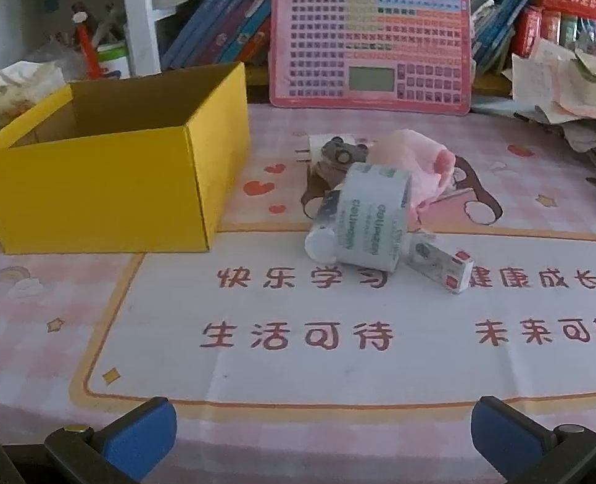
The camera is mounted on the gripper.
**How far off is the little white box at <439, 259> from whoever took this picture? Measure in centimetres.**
34.7 cm

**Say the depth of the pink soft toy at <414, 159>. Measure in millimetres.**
390 mm

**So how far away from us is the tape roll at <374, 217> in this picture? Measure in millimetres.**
323 mm

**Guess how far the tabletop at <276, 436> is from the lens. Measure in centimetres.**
25.2 cm

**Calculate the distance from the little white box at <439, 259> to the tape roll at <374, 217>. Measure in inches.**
2.6 in

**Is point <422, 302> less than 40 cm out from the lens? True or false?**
true

